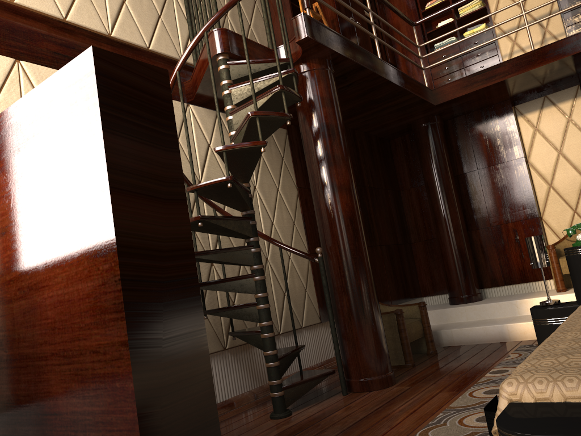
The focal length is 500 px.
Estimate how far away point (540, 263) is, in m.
2.788
